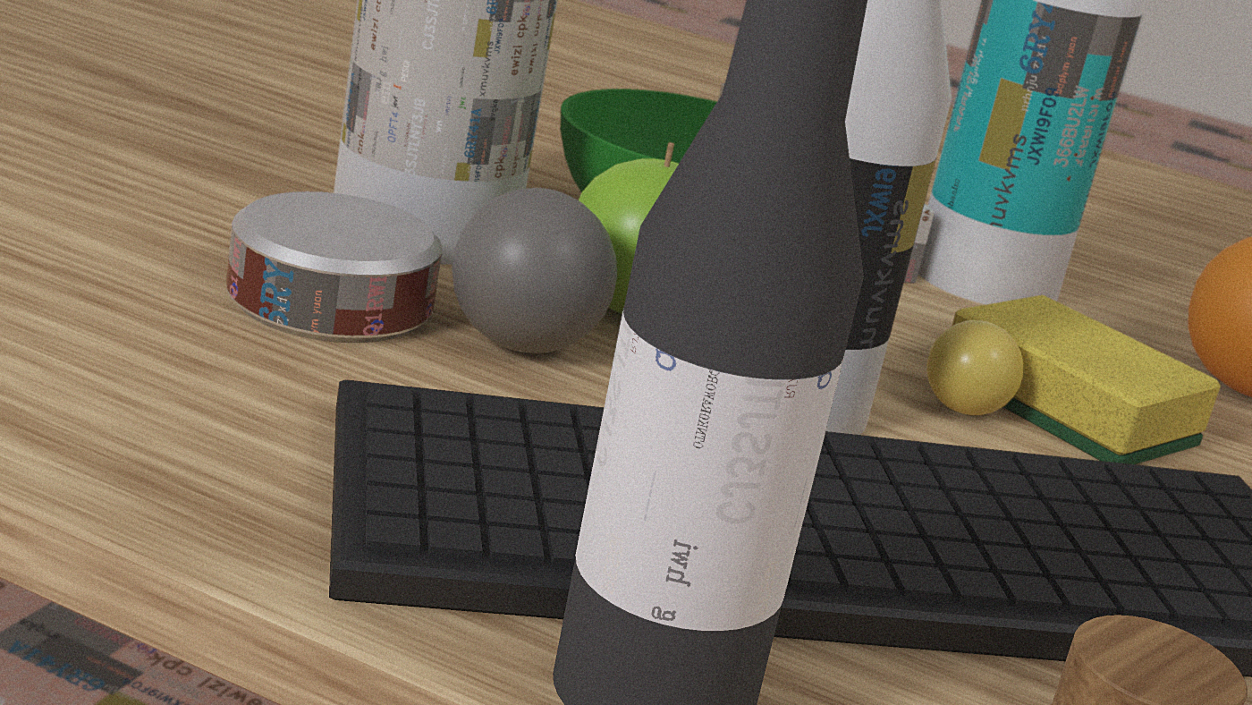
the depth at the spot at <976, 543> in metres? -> about 0.612 m
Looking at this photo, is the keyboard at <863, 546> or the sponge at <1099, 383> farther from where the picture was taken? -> the sponge
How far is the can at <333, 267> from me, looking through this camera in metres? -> about 0.687 m
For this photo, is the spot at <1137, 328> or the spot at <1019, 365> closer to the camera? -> the spot at <1019, 365>
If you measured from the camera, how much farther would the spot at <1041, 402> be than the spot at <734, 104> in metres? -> about 0.308 m
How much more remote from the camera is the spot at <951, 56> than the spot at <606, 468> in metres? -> about 4.603 m
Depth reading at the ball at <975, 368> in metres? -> about 0.728 m
